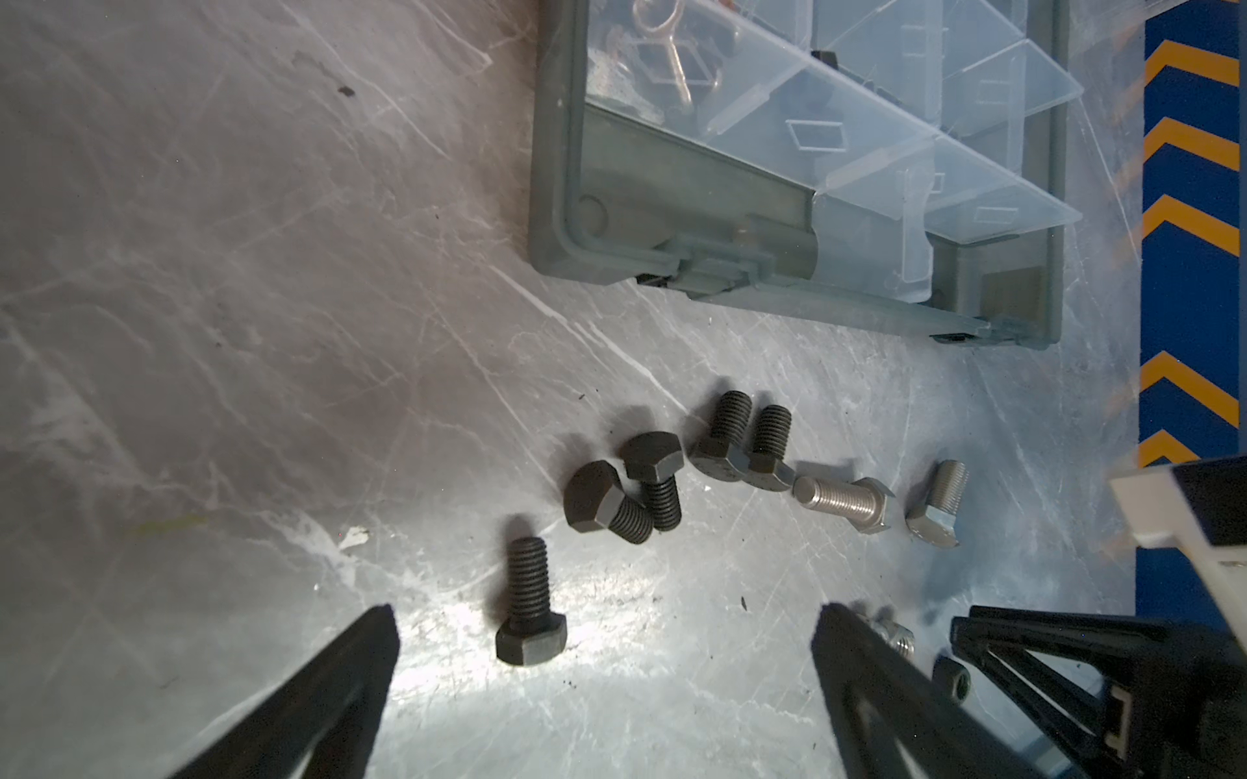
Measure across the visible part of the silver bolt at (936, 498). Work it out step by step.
True span: about 5.0 cm
Endpoints: (930, 543), (942, 461)
Apparent span = sqrt((942 - 930)^2 + (543 - 461)^2) = 83 px
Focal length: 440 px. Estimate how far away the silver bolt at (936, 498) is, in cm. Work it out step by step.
Distance = focal length * true span / apparent span = 440 * 5.0 / 83 = 26.5 cm
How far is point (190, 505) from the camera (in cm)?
11.6
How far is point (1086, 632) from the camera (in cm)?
21.2
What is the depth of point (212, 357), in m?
0.12
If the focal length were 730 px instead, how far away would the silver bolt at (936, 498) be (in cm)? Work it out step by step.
Distance = focal length * true span / apparent span = 730 * 5.0 / 83 = 44.0 cm
